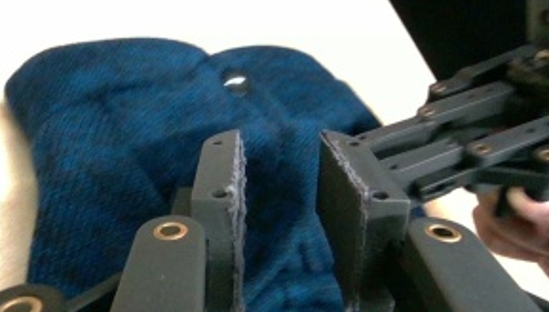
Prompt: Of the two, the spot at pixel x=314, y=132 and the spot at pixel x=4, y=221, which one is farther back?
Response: spot at pixel x=314, y=132

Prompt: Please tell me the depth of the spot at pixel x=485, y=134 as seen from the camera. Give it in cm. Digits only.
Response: 18.9

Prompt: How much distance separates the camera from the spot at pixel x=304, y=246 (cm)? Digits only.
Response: 13.5

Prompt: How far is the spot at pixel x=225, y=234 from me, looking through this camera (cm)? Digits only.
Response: 7.7

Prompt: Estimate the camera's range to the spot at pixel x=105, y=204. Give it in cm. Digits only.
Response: 9.1

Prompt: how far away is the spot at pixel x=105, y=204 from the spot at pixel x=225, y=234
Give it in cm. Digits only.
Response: 3.3

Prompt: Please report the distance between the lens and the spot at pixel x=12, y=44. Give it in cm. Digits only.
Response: 12.0

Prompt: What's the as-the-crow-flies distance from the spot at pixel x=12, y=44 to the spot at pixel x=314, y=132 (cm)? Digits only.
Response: 10.6

